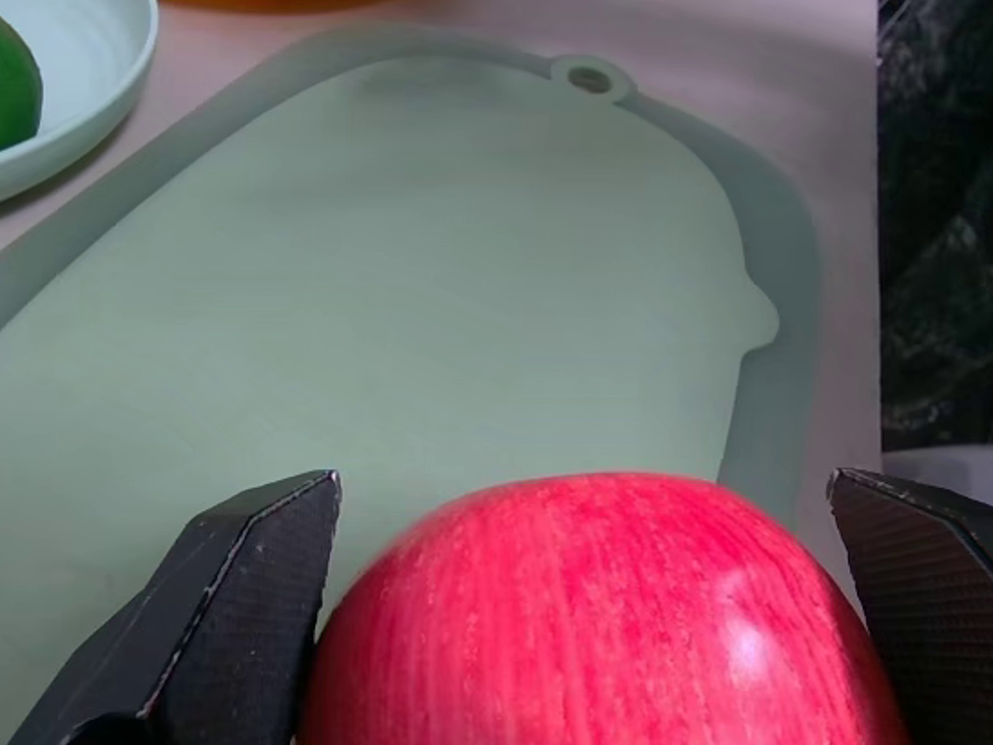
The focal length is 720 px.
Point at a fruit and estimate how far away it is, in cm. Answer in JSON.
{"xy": [588, 669], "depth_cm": 6.5}
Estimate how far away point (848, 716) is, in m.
0.069
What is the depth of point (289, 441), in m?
0.163
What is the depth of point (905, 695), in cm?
8.1
